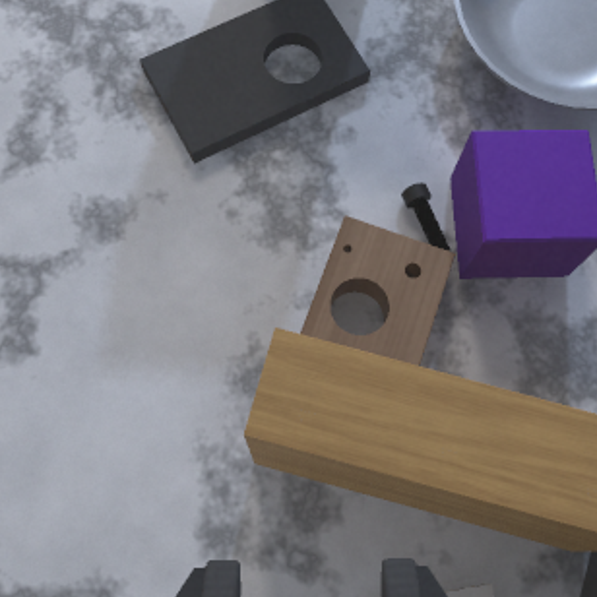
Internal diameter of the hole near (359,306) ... 0.031 m
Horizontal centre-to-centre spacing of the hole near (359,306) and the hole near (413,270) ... 0.035 m
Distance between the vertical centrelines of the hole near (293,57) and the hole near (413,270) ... 0.151 m
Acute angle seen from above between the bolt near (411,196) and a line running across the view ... 69 deg
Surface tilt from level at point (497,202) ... 0 deg
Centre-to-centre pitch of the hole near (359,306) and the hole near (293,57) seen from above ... 0.160 m
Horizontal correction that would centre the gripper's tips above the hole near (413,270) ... 0.154 m
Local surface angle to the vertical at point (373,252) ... 90 deg
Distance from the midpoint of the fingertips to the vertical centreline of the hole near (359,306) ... 0.126 m
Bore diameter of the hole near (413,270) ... 0.009 m
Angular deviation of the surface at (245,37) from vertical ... 90 deg
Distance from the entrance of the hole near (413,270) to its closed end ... 0.016 m
